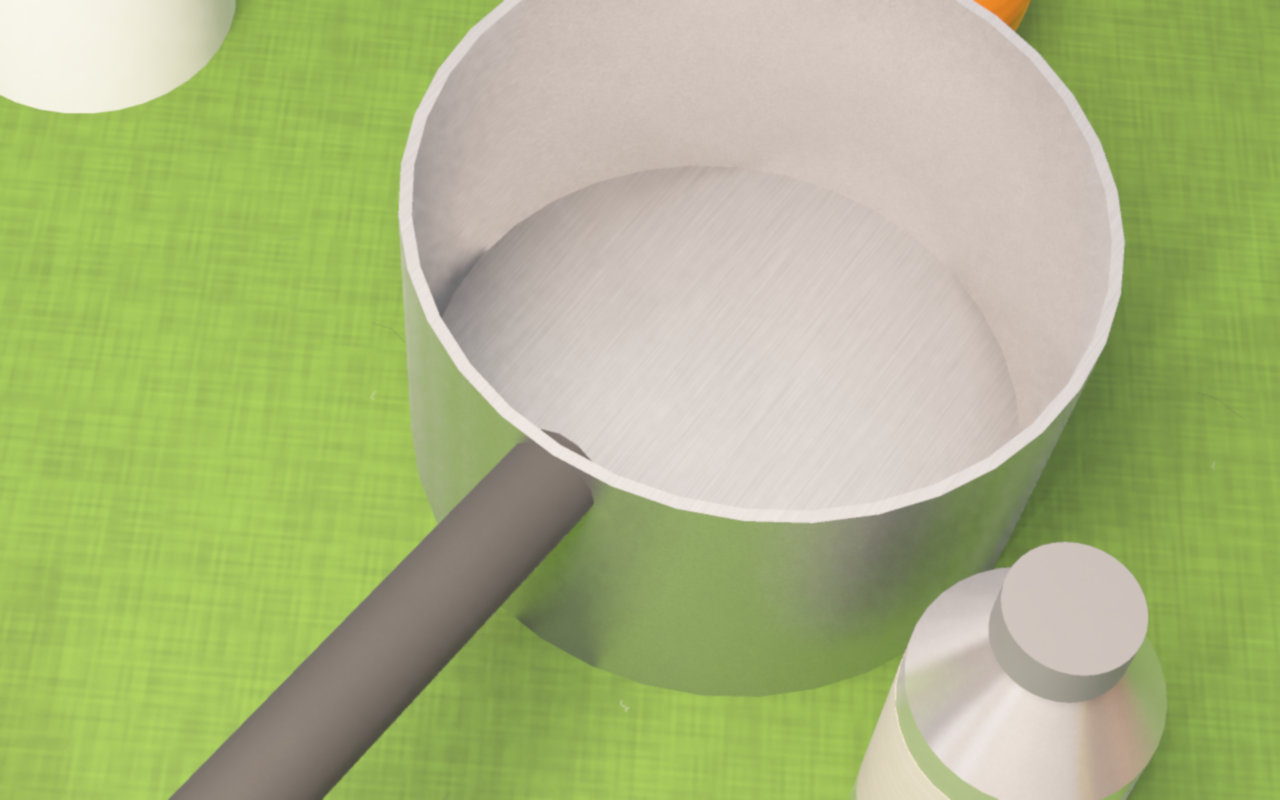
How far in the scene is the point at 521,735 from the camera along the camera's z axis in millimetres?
598

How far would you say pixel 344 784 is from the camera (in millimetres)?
588

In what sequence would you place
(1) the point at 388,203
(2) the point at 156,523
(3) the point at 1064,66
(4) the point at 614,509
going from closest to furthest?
(4) the point at 614,509
(2) the point at 156,523
(1) the point at 388,203
(3) the point at 1064,66

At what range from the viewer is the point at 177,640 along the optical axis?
605mm

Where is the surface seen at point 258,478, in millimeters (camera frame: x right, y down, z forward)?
(-98, 20, 630)

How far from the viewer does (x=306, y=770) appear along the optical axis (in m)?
0.47

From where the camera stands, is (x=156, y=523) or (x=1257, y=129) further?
(x=1257, y=129)

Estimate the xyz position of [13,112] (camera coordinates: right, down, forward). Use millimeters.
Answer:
(-176, -81, 685)

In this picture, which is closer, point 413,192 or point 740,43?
point 413,192

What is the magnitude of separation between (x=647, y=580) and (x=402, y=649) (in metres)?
0.08

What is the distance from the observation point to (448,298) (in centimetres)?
65.6

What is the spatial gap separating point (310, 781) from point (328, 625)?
13.8cm

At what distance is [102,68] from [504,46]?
0.437 ft

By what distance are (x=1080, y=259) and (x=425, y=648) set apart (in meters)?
0.20

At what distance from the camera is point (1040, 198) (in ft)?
2.03

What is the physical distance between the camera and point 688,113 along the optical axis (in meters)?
0.67

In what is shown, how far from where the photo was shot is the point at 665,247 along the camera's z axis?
0.67 metres

